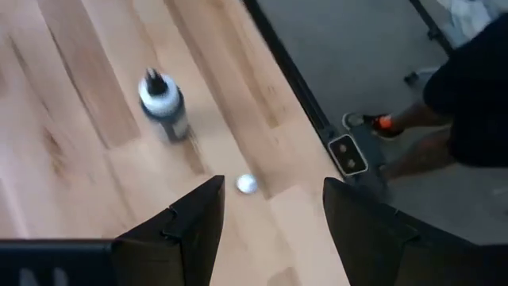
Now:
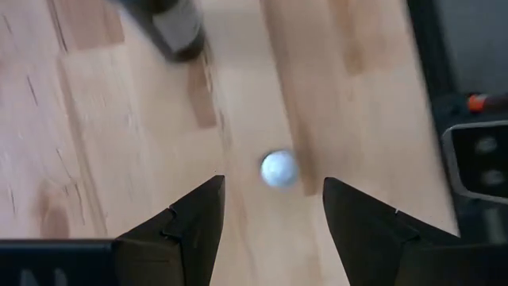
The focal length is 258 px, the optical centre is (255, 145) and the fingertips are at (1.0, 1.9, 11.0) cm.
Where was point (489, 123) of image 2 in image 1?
[340, 137]
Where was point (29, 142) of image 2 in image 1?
[92, 208]
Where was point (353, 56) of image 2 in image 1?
[271, 118]
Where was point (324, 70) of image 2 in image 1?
[257, 128]
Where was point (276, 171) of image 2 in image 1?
[245, 185]
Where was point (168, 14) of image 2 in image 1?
[178, 122]
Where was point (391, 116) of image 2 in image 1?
[300, 145]
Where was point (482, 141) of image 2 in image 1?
[341, 146]
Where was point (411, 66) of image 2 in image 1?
[303, 117]
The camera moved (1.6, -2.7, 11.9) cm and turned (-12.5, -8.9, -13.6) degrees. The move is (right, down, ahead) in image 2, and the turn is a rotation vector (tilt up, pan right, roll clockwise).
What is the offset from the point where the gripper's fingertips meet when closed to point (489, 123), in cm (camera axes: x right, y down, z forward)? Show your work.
Same point in image 1: (340, 137)
Lens distortion: small
Corrected for the turn = (340, 137) rotated by (12.5, 8.9, 13.6) degrees = (396, 105)
Shift in x = 396 - 489 = -93 px
Pixels from centre = 396 - 255 = 141 px
Depth = (focal length * move right - pixels from centre * move ahead) / shift = (258 * 1.6 - 141 * 11.9) / (-93) = (412.8 - 1677.9) / (-93) = -1265.1 / (-93) = 13.6 cm
Right of the camera: about 12.5 cm
Down from the camera: about -1.2 cm
From the fingertips = (right, down, depth) - fingertips = (12.5, -1.2, 13.6) - (1.0, 1.9, 11.0) = (11.5, -3.1, 2.6) cm
Between the fingers? no
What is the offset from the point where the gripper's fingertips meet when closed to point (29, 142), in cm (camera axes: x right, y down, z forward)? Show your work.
Same point in image 1: (92, 208)
Lens distortion: small
Corrected for the turn = (92, 208) rotated by (12.5, 8.9, 13.6) degrees = (142, 117)
Shift in x = 142 - 29 = 113 px
Pixels from centre = 142 - 255 = -113 px
Depth = (focal length * move right - pixels from centre * move ahead) / shift = (258 * 1.6 - (-113) * 11.9) / 113 = (412.8 - (-1344.7)) / 113 = 1757.5 / 113 = 15.6 cm
Right of the camera: about -13.9 cm
Down from the camera: about -0.2 cm
From the fingertips = (right, down, depth) - fingertips = (-13.9, -0.2, 15.6) - (1.0, 1.9, 11.0) = (-14.9, -2.1, 4.6) cm
Between the fingers? no
